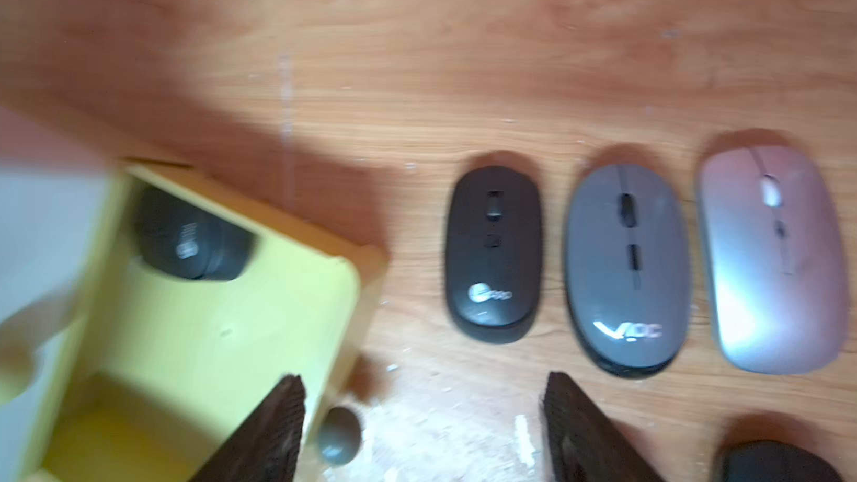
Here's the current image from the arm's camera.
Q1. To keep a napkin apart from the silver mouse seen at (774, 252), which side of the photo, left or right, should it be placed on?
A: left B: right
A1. A

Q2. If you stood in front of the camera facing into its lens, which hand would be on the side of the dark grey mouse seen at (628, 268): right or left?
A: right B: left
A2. B

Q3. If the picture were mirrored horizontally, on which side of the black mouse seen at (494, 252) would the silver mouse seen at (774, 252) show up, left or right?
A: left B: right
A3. A

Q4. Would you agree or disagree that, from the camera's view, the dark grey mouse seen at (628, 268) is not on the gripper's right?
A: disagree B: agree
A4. A

